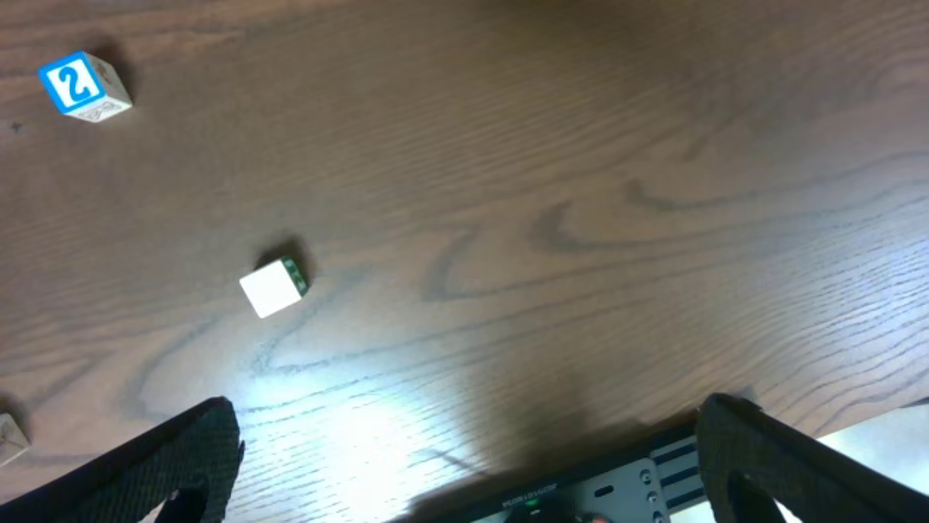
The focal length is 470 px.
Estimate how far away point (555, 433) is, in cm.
37.9
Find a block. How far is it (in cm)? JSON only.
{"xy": [79, 77], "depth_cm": 28.5}
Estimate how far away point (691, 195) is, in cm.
37.0
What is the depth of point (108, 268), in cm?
32.7
